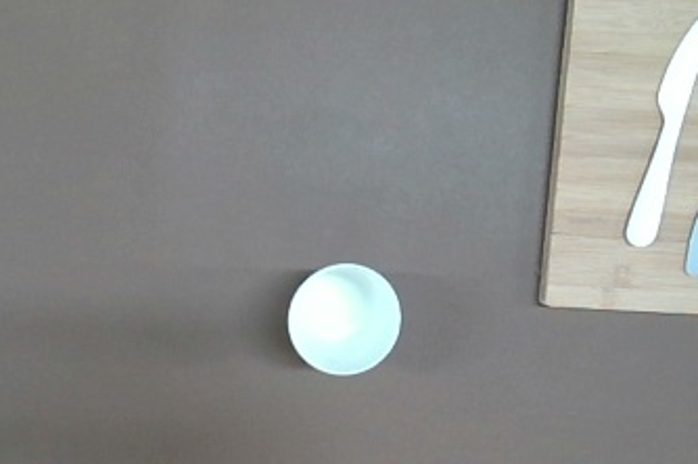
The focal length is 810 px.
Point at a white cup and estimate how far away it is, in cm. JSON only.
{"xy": [345, 318], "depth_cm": 60.4}
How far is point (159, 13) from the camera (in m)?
0.594
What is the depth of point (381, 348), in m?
0.567
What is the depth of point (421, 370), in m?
0.641
